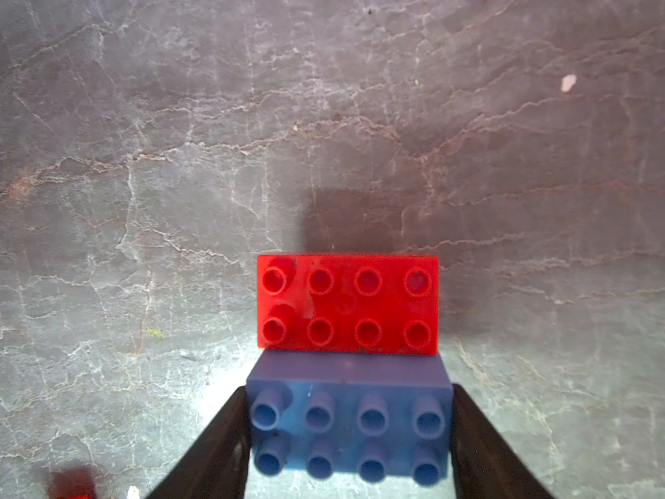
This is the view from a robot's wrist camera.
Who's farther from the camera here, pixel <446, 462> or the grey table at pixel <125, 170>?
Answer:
the grey table at pixel <125, 170>
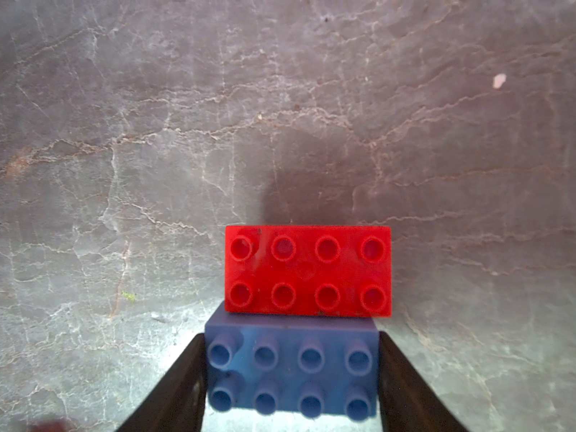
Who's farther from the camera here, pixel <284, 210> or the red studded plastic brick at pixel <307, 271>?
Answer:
pixel <284, 210>
